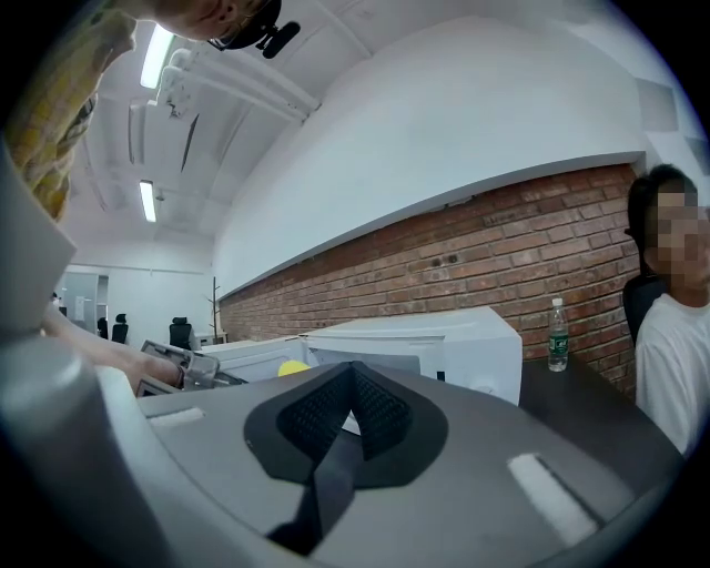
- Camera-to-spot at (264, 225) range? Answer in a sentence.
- Relative to the camera, the spot at (264, 225) sits at a depth of 140.2 centimeters.
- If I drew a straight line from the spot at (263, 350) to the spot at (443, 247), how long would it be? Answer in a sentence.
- Measured in 3D, the distance from the spot at (263, 350) to the spot at (443, 247) is 72.7 centimeters.
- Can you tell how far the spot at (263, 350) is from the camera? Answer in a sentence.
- The z-distance from the camera to the spot at (263, 350) is 33.1 centimeters.
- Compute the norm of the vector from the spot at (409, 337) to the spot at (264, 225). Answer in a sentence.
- The Euclidean distance from the spot at (409, 337) to the spot at (264, 225) measures 159.8 centimeters.
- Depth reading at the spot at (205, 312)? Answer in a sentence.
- The spot at (205, 312) lies at roughly 301.4 centimeters from the camera.
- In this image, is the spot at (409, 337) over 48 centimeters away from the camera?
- no
